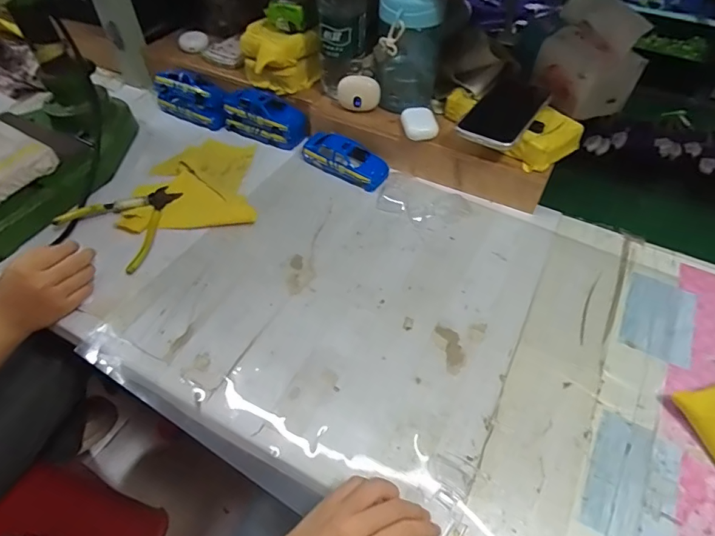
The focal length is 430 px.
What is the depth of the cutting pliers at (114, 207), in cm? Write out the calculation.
Opposite edges: (57, 216), (137, 269)
True size across the view ≈ 12.4 cm
Size in the image = √((137 - 57)² + (269 - 216)²) = 96 px
Depth = focal length × true size / size in the image = 430 × 12.4 / 96 = 55.5 cm
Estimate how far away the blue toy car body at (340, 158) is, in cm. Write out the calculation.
Opposite edges: (306, 140), (387, 178)
True size across the view ≈ 12.7 cm
Size in the image = √((387 - 306)² + (178 - 140)²) = 89 px
Depth = focal length × true size / size in the image = 430 × 12.7 / 89 = 61.4 cm
